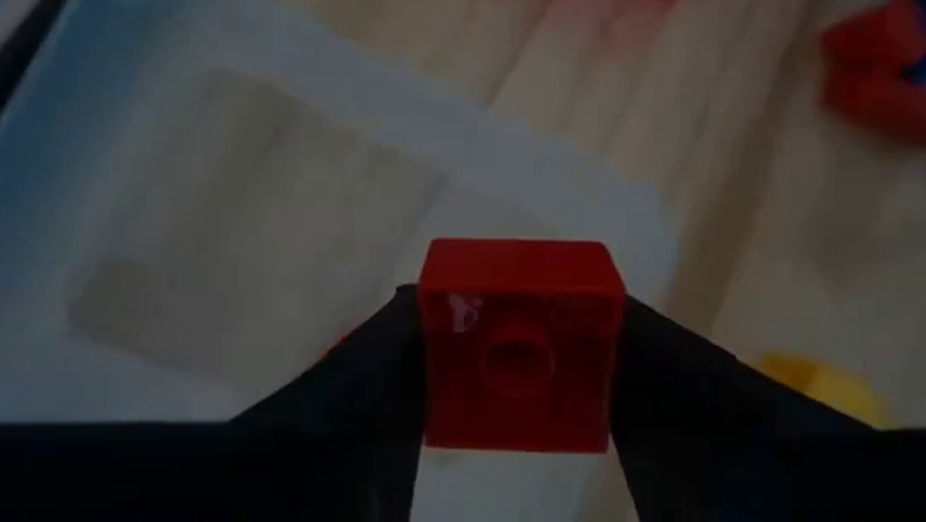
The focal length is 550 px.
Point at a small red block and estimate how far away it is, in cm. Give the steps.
Position in the image: (880, 39)
Edges: (864, 13), (892, 72)
Span in pixels = sqrt((892 - 864)**2 + (72 - 13)**2) = 65 px
Physical span ~ 3.2 cm
Depth = focal length * physical span / span in pixels = 550 * 3.2 / 65 = 27.1 cm
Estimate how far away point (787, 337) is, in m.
0.260
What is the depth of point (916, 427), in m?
0.277
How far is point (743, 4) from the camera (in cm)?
26.5
